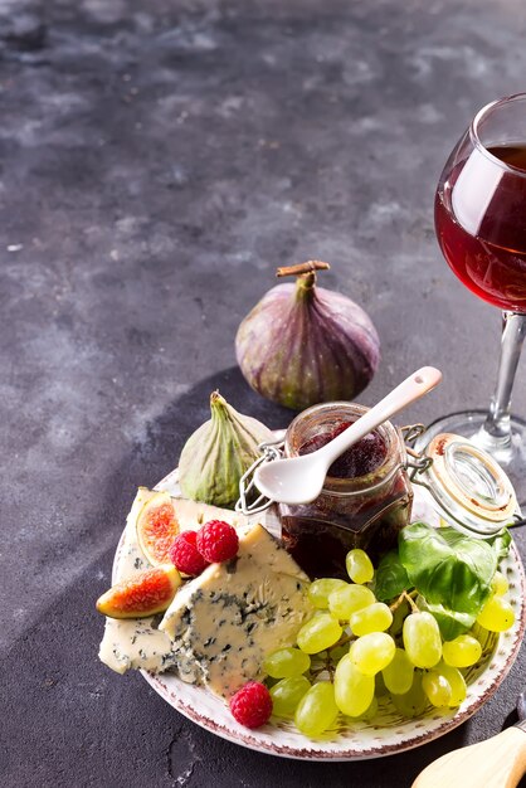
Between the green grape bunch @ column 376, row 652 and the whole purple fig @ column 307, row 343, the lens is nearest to the green grape bunch.
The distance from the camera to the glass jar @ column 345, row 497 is 610 mm.
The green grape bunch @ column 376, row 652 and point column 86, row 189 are 434 mm apart.
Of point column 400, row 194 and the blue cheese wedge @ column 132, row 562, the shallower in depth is the blue cheese wedge @ column 132, row 562.
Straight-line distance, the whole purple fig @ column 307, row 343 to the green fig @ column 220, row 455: 92 mm.
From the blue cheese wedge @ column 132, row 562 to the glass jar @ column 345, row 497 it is 100 mm.
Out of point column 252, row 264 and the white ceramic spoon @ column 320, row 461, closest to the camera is the white ceramic spoon @ column 320, row 461.
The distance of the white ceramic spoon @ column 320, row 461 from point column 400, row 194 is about 340 mm.
